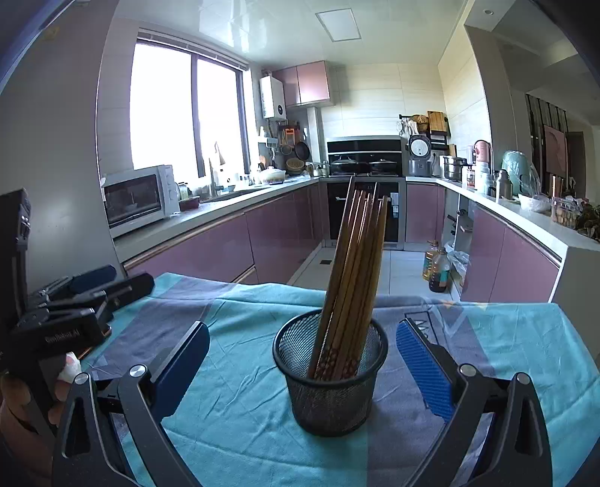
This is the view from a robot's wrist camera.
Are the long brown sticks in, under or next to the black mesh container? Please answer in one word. In
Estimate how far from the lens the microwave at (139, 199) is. The microwave at (139, 199) sits 76 cm from the camera.
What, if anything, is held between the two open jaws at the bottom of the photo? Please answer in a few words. Nothing; the jaws are empty.
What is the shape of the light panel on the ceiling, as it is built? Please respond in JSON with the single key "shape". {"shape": "rectangular"}
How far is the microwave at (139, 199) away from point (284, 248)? In the real scene, the microwave at (139, 199) and point (284, 248) are separated by 112 cm, point to point.
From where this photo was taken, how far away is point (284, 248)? The camera sees point (284, 248) at a depth of 172 cm.
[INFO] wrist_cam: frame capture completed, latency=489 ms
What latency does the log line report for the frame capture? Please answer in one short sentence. The reported latency is 489 ms.
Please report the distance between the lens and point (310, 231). Seen from the camera, point (310, 231) lies at a depth of 225 cm.
